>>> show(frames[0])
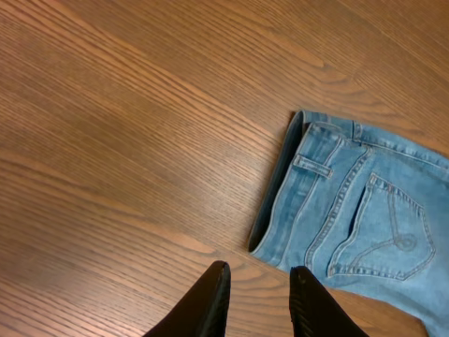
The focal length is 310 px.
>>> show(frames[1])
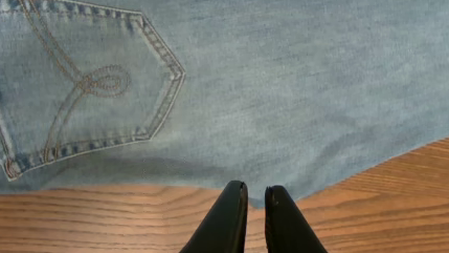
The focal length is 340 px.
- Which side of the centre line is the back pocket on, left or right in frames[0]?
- Right
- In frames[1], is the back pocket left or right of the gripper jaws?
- Left
